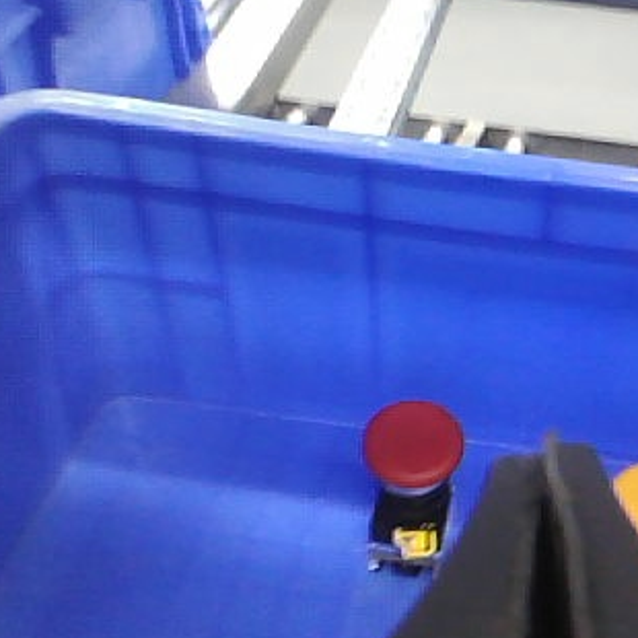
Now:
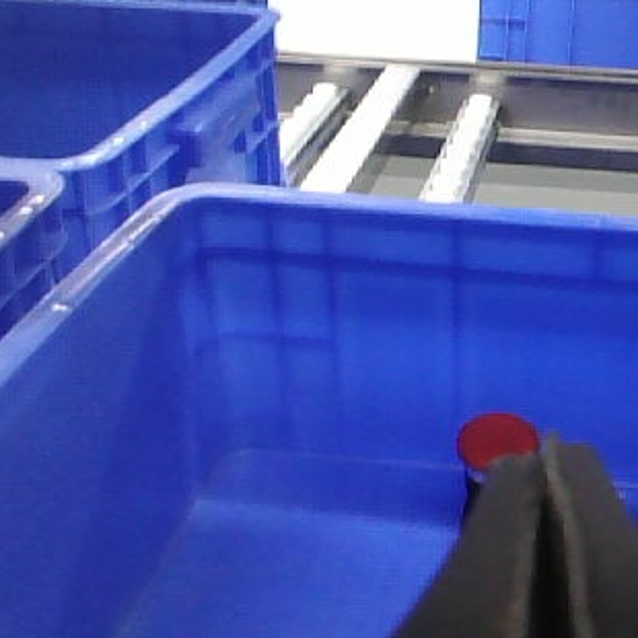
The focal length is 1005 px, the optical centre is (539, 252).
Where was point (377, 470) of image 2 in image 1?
[285, 425]
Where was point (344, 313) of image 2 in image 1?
[234, 258]
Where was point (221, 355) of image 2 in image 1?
[87, 294]
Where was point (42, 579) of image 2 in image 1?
out of view
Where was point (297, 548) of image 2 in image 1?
[181, 530]
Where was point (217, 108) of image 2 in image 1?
out of view
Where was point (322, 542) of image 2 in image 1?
[211, 523]
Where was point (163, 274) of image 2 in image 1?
out of view
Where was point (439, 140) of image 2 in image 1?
out of view
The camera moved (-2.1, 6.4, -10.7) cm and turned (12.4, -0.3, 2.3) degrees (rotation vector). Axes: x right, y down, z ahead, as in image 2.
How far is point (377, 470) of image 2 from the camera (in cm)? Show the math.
In image 1: (285, 425)
Lens distortion: small
Corrected for the turn = (285, 425) rotated by (-12.4, 0.3, -2.3) degrees = (286, 672)
Shift in y = 672 - 470 = 202 px
Pixels from centre = 672 - 252 = 420 px
Depth = (focal length · move down - pixels from centre · move ahead) / shift = (1005 · 6.4 - 420 · (-10.7)) / 202 = (6432 - (-4494)) / 202 = 10926 / 202 = 54.1 cm
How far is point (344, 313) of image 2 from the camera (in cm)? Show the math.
In image 1: (234, 258)
Lens distortion: small
Corrected for the turn = (234, 258) rotated by (-12.4, 0.3, -2.3) degrees = (237, 492)
Shift in y = 492 - 313 = 179 px
Pixels from centre = 492 - 252 = 240 px
Depth = (focal length · move down - pixels from centre · move ahead) / shift = (1005 · 6.4 - 240 · (-10.7)) / 179 = (6432 - (-2568)) / 179 = 9000 / 179 = 50.3 cm
